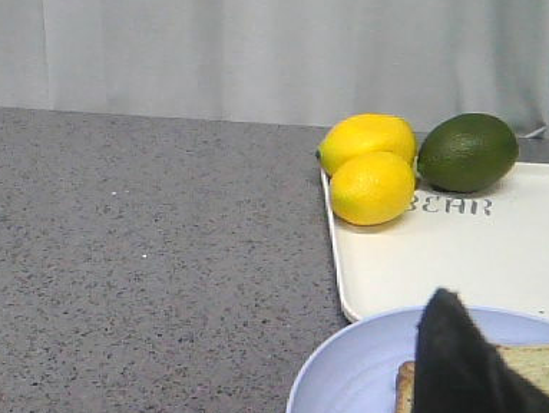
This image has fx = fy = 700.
Which object lies further away from the lens, point (x=181, y=389) or point (x=247, y=306)?
Answer:
point (x=247, y=306)
Which object lies further away from the lens, point (x=70, y=3) or point (x=511, y=363)?
Answer:
point (x=70, y=3)
Which object lies further away from the lens, point (x=89, y=139) or point (x=113, y=301)?
Answer:
point (x=89, y=139)
Distance of point (x=406, y=93) from camera < 100 centimetres? Yes or no?
Answer:
yes
